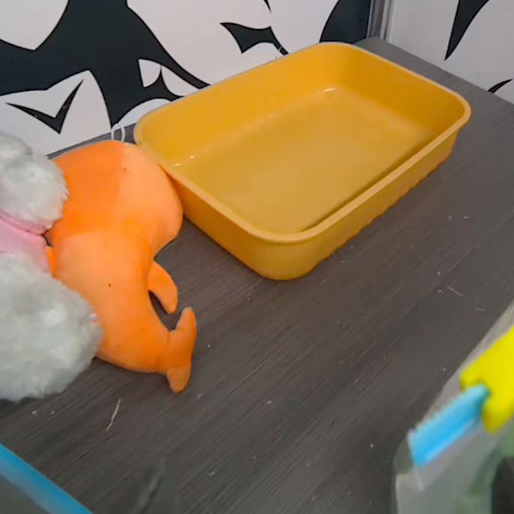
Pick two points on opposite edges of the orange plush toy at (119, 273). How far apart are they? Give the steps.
Physical size ≈ 18.1 cm
Opposite edges: (104, 141), (131, 369)
Size in the image = √((131 − 104)² + (369 − 141)²) = 230 px
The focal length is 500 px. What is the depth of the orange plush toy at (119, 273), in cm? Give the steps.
Depth = focal length × physical size / size in the image = 500 × 18.1 / 230 = 39.3 cm
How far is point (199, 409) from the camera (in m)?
0.374
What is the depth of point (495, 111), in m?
0.751
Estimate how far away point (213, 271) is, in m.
0.472
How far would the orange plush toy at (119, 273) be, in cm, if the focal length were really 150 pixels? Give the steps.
Depth = focal length × physical size / size in the image = 150 × 18.1 / 230 = 11.8 cm
